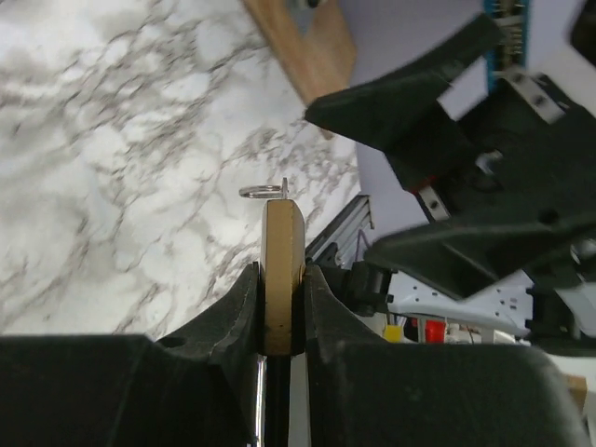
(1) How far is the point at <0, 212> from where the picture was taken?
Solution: approximately 0.251 m
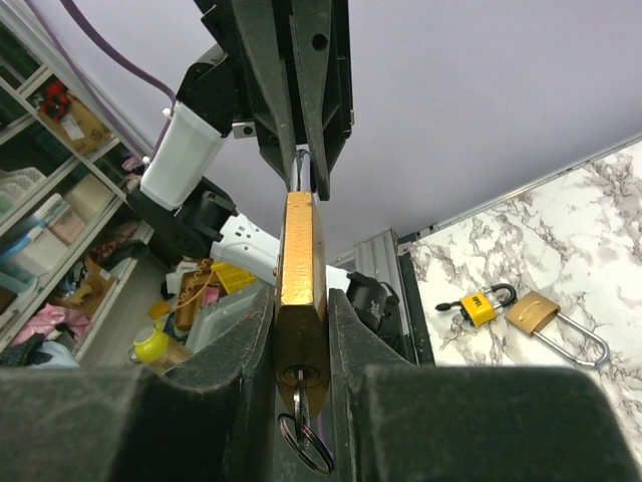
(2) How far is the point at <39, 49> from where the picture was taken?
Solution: approximately 0.617 m
